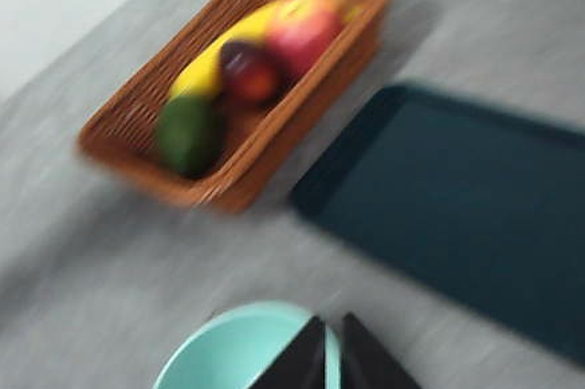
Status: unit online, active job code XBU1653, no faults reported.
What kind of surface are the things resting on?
A grey, mottled surface
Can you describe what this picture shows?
A blurry view of a woven basket holding fruit, a dark flat tray and a pale turquoise round container on a grey surface, with dark gripper tips at the bottom edge.
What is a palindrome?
A palindrome is a word or phrase that reads the same forwards and backwards, such as "level".
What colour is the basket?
Orange-brown
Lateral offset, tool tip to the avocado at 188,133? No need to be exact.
It comes to 5 in left.
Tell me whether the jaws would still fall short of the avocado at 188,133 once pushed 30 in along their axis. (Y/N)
N
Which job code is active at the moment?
XBU1653
